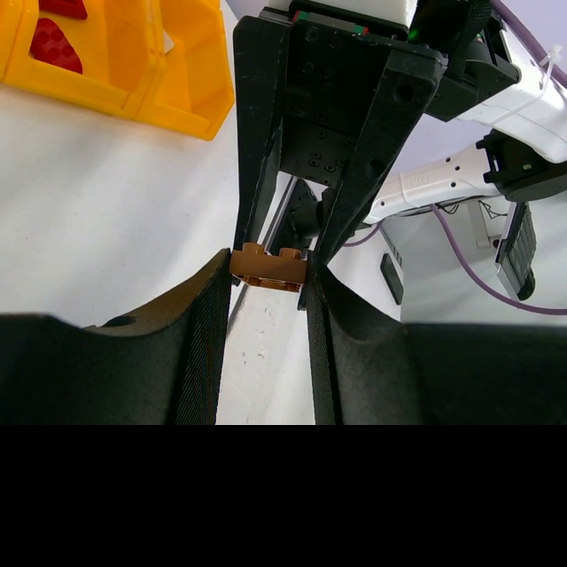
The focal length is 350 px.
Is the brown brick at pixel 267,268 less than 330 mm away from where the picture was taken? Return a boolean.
True

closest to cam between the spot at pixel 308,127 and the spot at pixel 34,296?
spot at pixel 308,127

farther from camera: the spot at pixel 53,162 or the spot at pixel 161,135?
spot at pixel 161,135

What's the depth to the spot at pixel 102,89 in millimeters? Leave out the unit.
350

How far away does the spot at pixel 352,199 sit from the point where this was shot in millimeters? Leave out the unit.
152

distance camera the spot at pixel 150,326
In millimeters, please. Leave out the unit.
69

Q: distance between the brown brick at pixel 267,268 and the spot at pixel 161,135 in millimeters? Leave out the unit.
371

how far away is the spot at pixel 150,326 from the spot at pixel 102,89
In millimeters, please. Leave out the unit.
355

